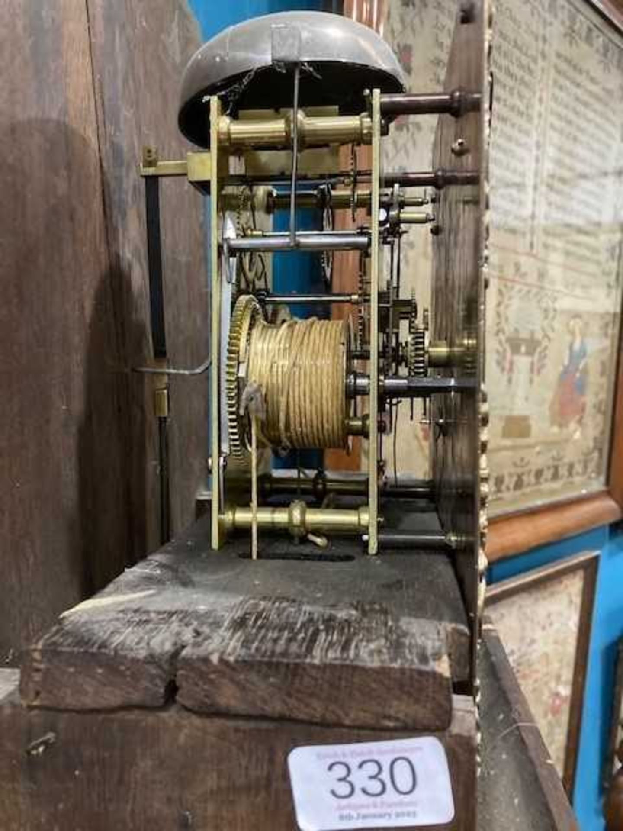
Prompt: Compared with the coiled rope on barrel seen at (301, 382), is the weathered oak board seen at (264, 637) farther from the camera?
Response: no

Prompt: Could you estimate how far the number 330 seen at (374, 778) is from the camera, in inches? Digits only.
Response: 10.0

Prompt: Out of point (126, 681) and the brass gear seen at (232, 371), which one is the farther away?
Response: brass gear seen at (232, 371)

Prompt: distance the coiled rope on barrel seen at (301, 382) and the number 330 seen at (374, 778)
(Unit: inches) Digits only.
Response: 5.8

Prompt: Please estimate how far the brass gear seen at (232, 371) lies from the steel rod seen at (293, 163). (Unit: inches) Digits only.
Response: 3.2

